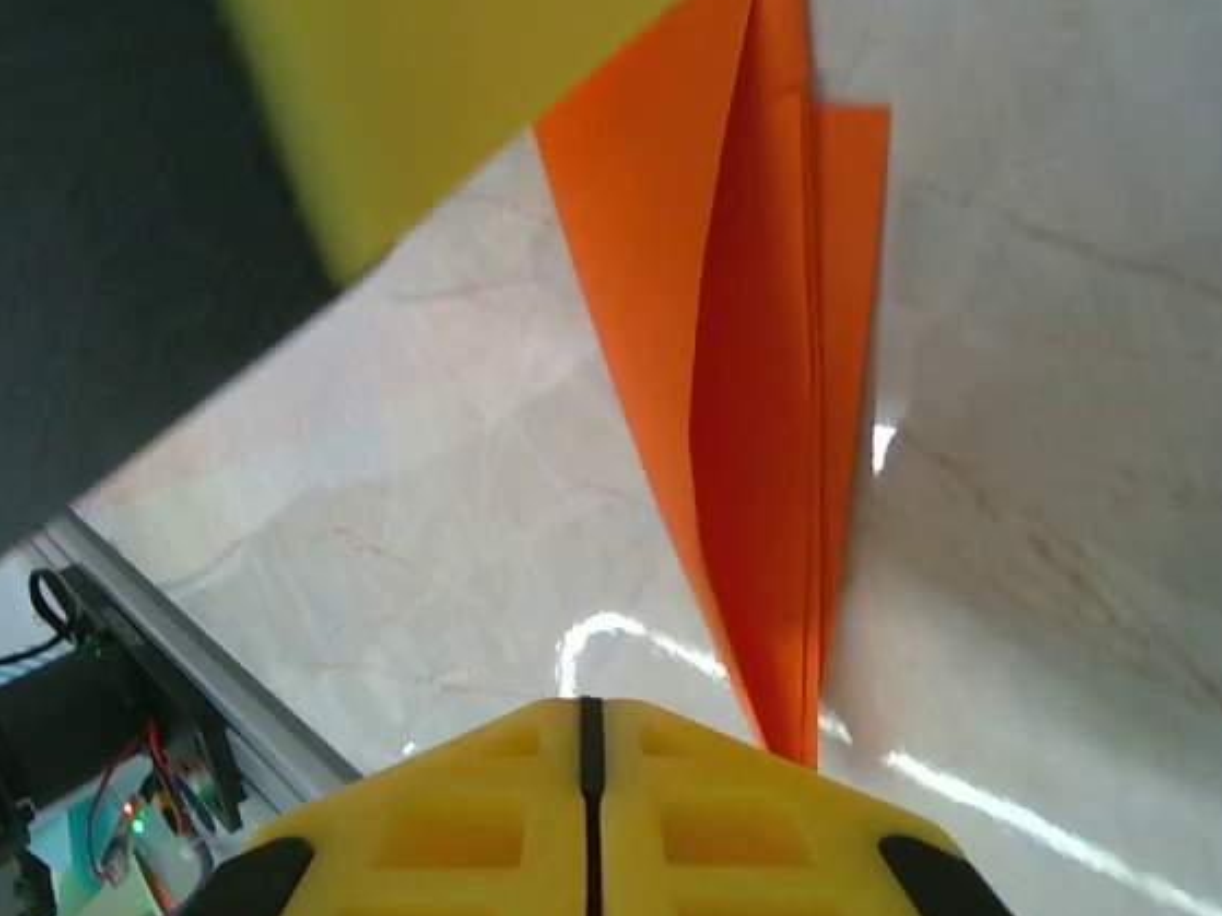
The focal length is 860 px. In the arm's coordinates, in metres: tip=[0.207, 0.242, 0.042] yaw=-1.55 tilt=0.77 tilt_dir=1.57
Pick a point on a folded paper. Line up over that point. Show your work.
Folded paper: at (766, 396)
Where the gripper would land: (766, 605)
Gap right in the image ≈ -0.002 m
Gap up in the image ≈ 0.030 m
Image right, in the arm's axes = (cos(yaw), sin(yaw)) = (cos(-1.55), sin(-1.55)) = (0.021, -1.000)
Image up, in the arm's axes = (-sin(yaw), cos(yaw)) = (1.000, 0.021)
Move = gap right × image right + gap up × image up = -0.002 × (0.021, -1.000) + 0.030 × (1.000, 0.021) = (0.030, 0.003) m
New position = tip + move = (0.207, 0.242) + (0.030, 0.003) = (0.237, 0.245) m
Length of the move = √(0.030² + 0.003²) = 0.030 m
Lined up before moving (within 0.02 m)? 0.030 ≥ 0.02, so no
